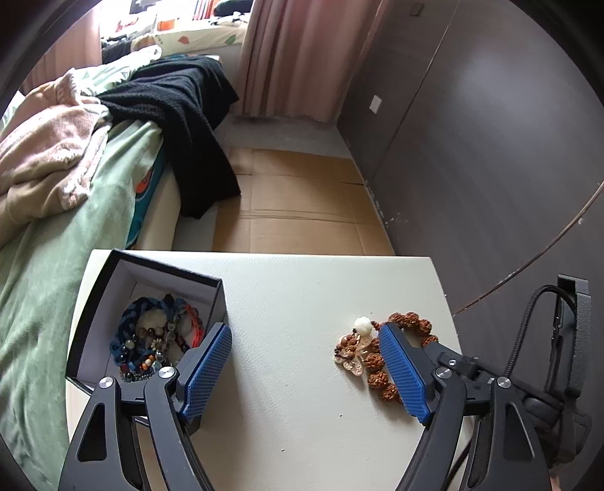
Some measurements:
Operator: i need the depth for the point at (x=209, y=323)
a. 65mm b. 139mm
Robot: b
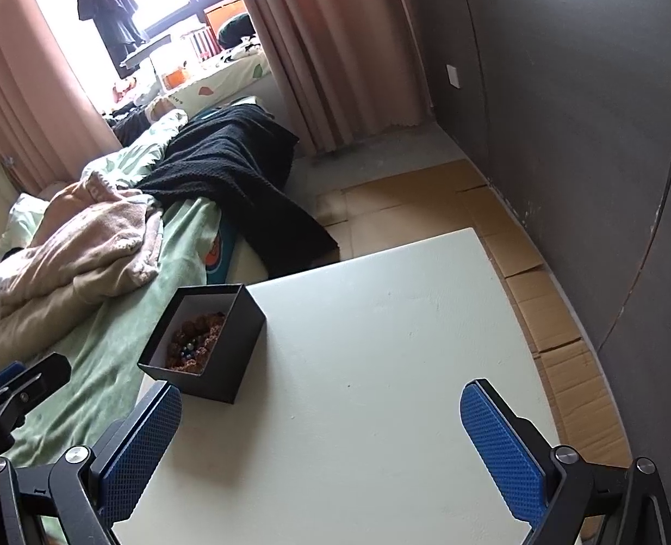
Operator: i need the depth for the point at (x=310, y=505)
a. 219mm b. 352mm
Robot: a
